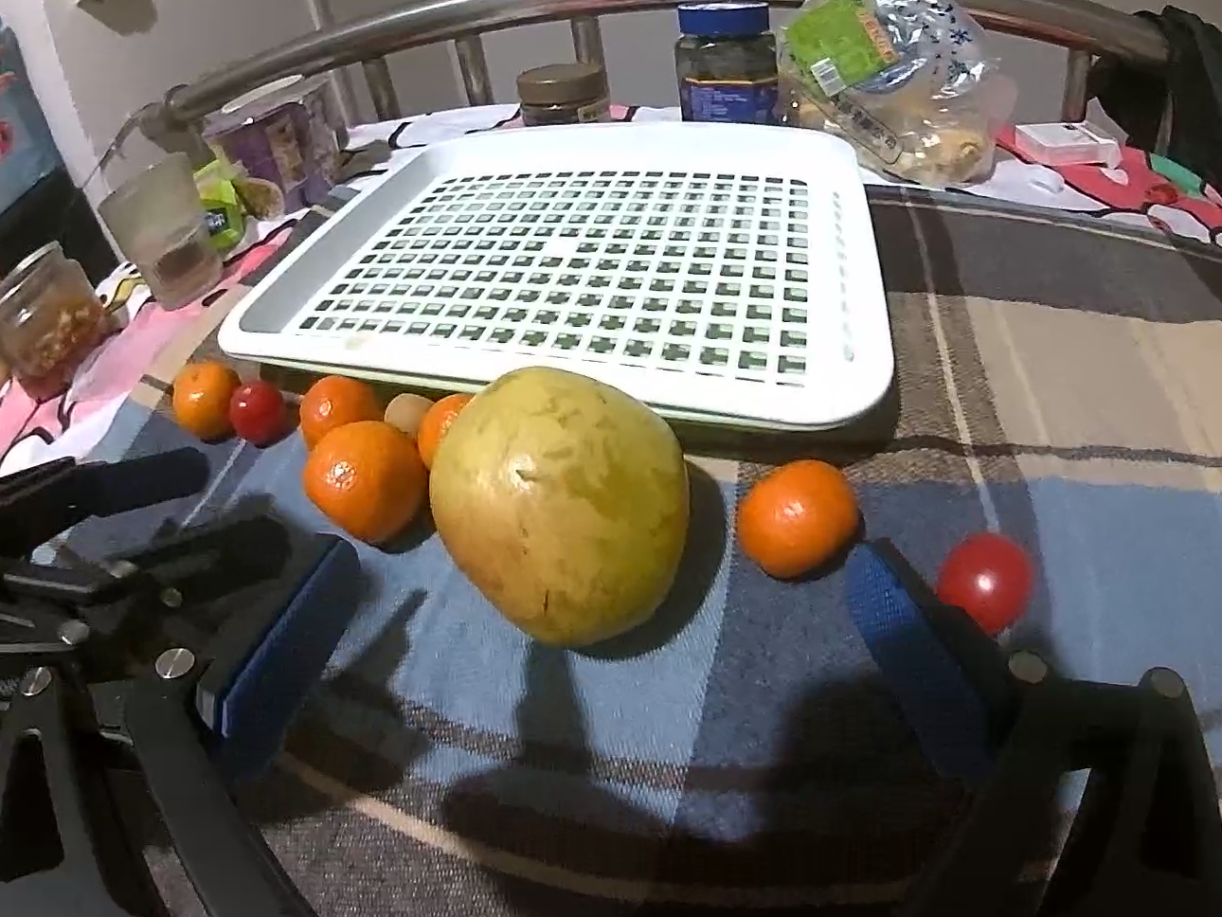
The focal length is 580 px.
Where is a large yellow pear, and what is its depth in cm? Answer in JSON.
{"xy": [561, 503], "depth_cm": 13.2}
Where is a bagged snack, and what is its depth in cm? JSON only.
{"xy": [887, 72], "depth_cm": 32.2}
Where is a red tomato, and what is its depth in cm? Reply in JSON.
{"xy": [259, 411], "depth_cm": 23.5}
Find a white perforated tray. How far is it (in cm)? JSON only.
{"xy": [871, 393], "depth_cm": 17.3}
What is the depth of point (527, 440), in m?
0.137
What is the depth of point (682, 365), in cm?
22.9
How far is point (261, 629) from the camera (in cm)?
7.3
